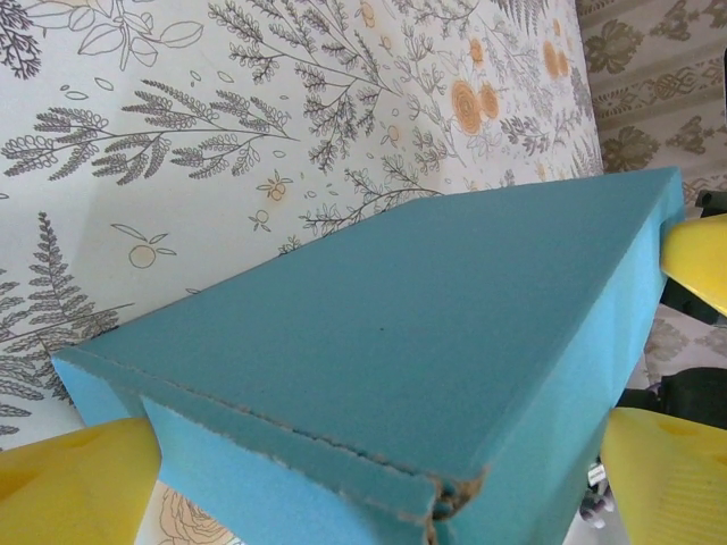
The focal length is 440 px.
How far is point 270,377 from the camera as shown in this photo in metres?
0.086

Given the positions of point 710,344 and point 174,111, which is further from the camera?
point 710,344

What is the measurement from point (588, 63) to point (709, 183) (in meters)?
0.226

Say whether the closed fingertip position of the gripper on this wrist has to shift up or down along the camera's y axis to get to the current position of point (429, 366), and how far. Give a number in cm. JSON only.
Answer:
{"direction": "up", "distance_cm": 1.8}

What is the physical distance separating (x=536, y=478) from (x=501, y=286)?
0.145 ft

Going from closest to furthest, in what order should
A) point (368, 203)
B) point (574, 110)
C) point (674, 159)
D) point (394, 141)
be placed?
point (368, 203), point (394, 141), point (574, 110), point (674, 159)

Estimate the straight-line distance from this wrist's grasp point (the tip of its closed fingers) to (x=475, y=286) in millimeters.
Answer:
41

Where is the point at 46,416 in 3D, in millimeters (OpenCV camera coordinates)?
(-93, 41, 126)

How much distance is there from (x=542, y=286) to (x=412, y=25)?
24.6 centimetres

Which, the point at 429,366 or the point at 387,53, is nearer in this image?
the point at 429,366

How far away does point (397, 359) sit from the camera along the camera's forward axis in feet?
0.267

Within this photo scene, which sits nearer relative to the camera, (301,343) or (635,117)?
(301,343)

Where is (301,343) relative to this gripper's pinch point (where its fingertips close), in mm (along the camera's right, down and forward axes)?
(-16, -19, 3)

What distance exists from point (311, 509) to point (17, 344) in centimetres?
10.9

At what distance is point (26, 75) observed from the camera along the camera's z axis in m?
0.130

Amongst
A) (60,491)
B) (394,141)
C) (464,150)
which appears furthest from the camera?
(464,150)

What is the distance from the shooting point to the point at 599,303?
0.086 metres

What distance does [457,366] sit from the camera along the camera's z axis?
75 mm

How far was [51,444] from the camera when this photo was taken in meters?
0.080

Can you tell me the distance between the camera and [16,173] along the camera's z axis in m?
0.126

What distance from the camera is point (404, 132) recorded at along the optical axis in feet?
0.872

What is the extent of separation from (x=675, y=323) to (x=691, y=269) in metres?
0.610

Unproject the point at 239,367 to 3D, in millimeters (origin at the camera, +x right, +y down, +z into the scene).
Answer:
(-27, 20, 93)

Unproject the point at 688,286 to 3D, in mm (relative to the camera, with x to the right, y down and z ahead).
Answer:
(99, 4, 134)

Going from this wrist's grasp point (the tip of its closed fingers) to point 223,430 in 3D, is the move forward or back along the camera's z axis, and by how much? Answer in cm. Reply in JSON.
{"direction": "back", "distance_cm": 2.0}

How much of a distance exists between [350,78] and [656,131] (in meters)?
0.530

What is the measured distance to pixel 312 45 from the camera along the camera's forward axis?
0.216 metres
